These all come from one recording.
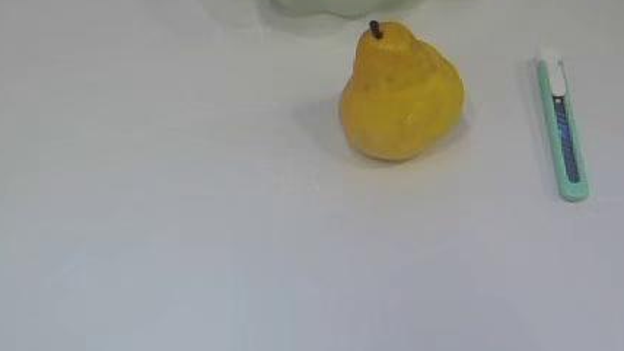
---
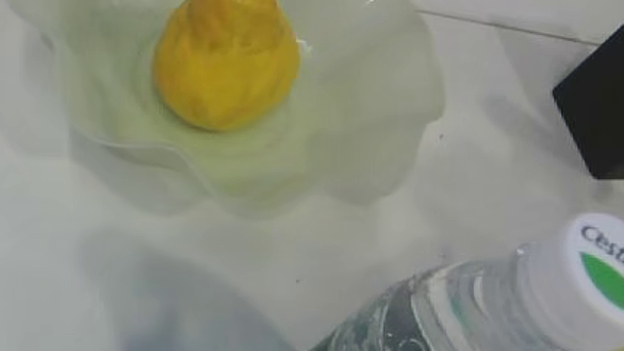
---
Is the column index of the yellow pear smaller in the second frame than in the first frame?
Yes
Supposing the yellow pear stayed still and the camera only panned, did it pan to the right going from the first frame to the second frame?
Yes
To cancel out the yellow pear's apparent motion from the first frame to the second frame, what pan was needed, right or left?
Left
